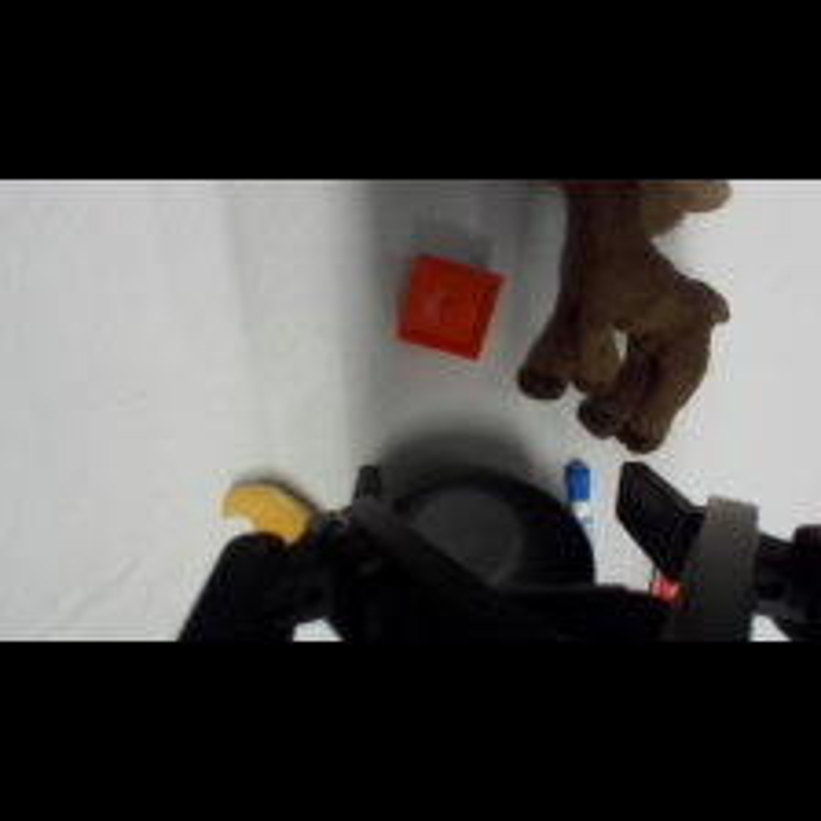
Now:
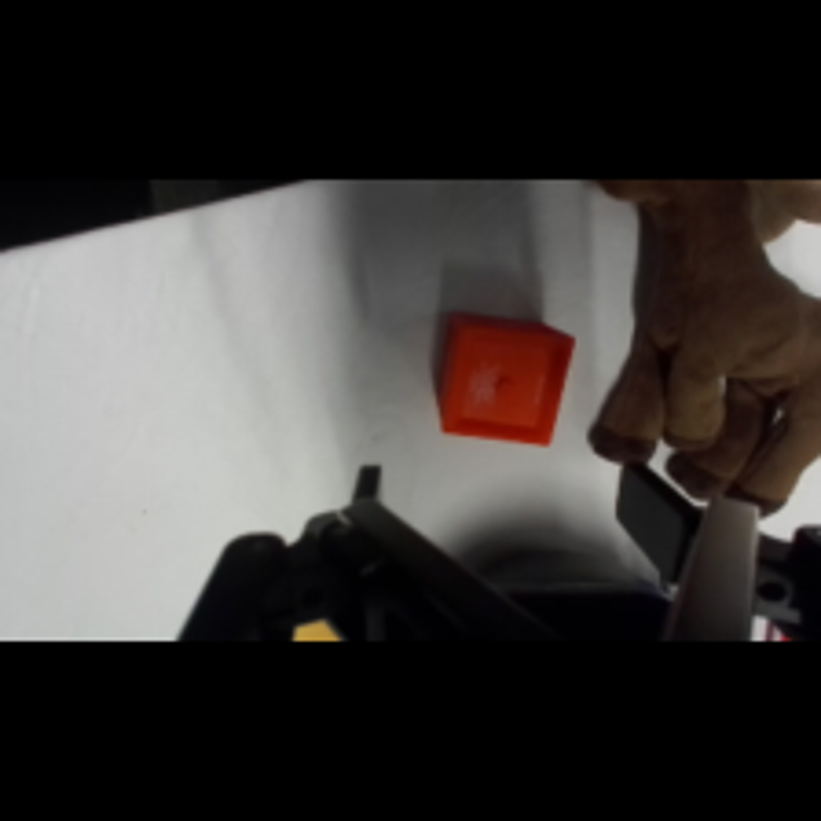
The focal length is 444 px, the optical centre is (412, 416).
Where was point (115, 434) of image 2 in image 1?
[130, 322]
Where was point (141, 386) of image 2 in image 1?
[159, 284]
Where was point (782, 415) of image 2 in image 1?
[660, 367]
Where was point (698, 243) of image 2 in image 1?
[599, 218]
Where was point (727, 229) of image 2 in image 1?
[620, 210]
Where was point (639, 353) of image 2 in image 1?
[559, 310]
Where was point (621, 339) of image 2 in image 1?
[548, 299]
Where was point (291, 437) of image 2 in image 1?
[275, 345]
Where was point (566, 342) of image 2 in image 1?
[496, 280]
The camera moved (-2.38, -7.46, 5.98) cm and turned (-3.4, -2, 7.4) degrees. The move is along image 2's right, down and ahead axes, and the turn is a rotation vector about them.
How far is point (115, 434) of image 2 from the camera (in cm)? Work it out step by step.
In image 1: (130, 322)
Lens distortion: small
With the camera's turn undone = (130, 322) rotated by (3.4, 2, -7.4) degrees = (137, 333)
Shift in y = 333 - 434 = -101 px
Pixels from centre = 333 - 416 = -83 px
Depth = (focal length * move down - pixels from centre * move ahead) / shift = (444 * (-7.46) - (-83) * 5.98) / (-101) = (-3312.24 - (-496.34)) / (-101) = -2815.9 / (-101) = 27.9 cm
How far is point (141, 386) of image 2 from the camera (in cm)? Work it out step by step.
In image 1: (159, 284)
Lens distortion: small
With the camera's turn undone = (159, 284) rotated by (3.4, 2, -7.4) degrees = (159, 291)
Shift in y = 291 - 386 = -95 px
Pixels from centre = 291 - 416 = -125 px
Depth = (focal length * move down - pixels from centre * move ahead) / shift = (444 * (-7.46) - (-125) * 5.98) / (-95) = (-3312.24 - (-747.5)) / (-95) = -2564.74 / (-95) = 27.0 cm
